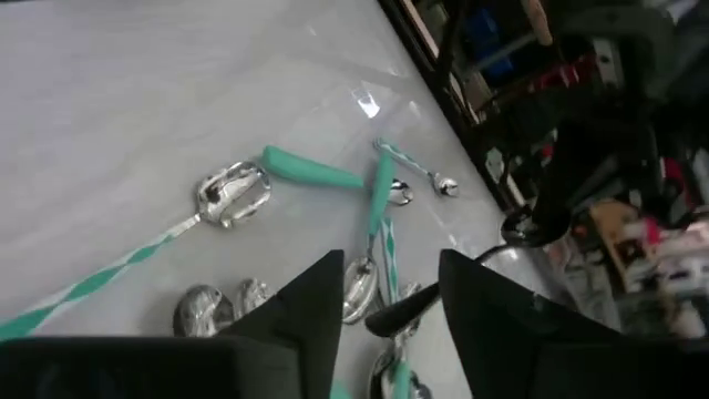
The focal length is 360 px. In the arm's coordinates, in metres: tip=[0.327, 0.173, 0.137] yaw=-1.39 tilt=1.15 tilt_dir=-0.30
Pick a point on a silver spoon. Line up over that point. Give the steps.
Silver spoon: at (444, 184)
Where the gripper would land: (206, 327)
Offset right in the image ≈ 0.293 m
Offset up in the image ≈ 0.246 m
Image right, in the arm's axes = (cos(yaw), sin(yaw)) = (cos(-1.39), sin(-1.39)) = (0.180, -0.984)
Image up, in the arm's axes = (-sin(yaw), cos(yaw)) = (0.984, 0.180)
Move = offset right × image right + offset up × image up = 0.293 × (0.180, -0.984) + 0.246 × (0.984, 0.180) = (0.295, -0.244) m
New position = tip + move = (0.327, 0.173) + (0.295, -0.244) = (0.622, -0.071) m
Length of the move = √(0.295² + (-0.244)²) = 0.383 m
Lined up before moving (within 0.02 m)? 0.383 ≥ 0.02, so no
